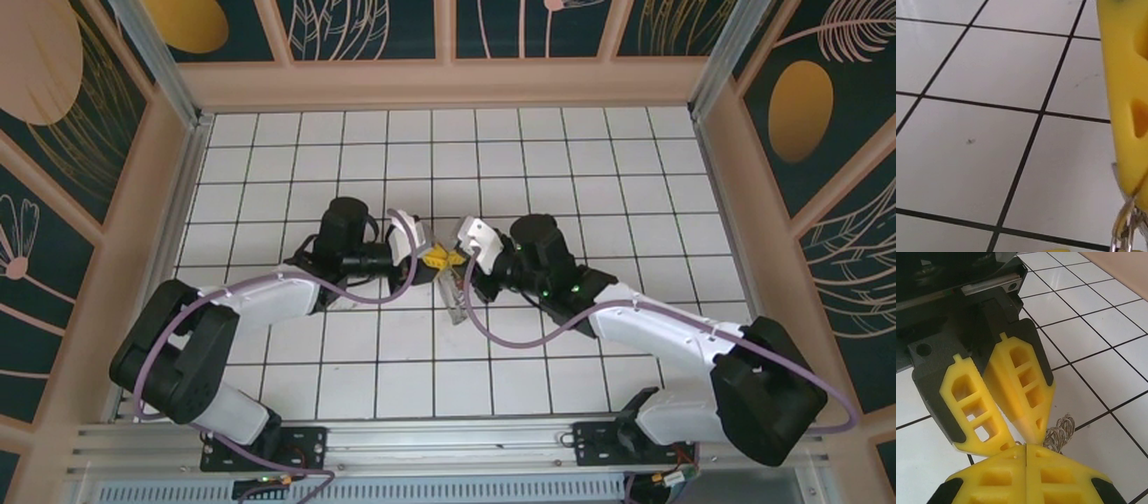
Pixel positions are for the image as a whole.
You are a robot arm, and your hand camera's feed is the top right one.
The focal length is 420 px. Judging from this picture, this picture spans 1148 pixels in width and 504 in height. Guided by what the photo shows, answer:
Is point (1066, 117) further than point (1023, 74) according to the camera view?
No

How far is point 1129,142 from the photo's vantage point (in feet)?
0.233

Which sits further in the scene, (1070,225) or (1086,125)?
(1086,125)

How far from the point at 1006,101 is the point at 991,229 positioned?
11.1 cm

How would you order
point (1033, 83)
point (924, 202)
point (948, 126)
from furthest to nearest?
point (1033, 83), point (948, 126), point (924, 202)

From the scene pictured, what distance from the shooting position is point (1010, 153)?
0.296 meters

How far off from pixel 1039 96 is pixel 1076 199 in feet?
0.328

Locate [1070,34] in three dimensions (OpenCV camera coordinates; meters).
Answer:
(0.046, -0.086, 0.384)

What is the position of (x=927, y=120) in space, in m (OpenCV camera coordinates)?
(-0.070, -0.004, 0.329)

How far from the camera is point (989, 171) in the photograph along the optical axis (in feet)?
0.942

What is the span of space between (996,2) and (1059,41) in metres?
0.096

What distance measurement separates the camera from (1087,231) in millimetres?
247

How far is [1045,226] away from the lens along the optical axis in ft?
0.831

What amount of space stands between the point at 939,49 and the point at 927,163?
0.131 metres

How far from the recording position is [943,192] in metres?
0.281

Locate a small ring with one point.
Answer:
[1114, 247]

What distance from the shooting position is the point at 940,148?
307mm

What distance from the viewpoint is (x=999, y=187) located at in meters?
0.277
